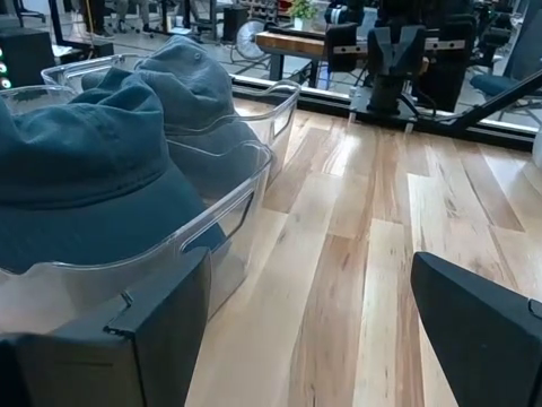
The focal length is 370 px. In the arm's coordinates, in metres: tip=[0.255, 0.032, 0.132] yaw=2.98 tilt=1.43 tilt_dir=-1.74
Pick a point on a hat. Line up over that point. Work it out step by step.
Hat: at (59, 187)
Where the gripper would land: below the picture
Offset right in the picture ≈ -0.138 m
Offset up in the picture ≈ 0.096 m
Picture right, in the arm's axes = (cos(yaw), sin(yaw)) = (cos(2.98), sin(2.98)) = (-0.987, 0.161)
Picture up, in the arm's axes = (-sin(yaw), cos(yaw)) = (-0.161, -0.987)
Move = offset right * picture right + offset up * picture up = -0.138 * (-0.987, 0.161) + 0.096 * (-0.161, -0.987) = (0.121, -0.117) m
New position = tip + move = (0.255, 0.032) + (0.121, -0.117) = (0.376, -0.085) m
Distance to move = sqrt(0.121^2 + (-0.117)^2) = 0.168 m
Lined up before moving (within 0.02 m)? 0.168 >= 0.02, so no
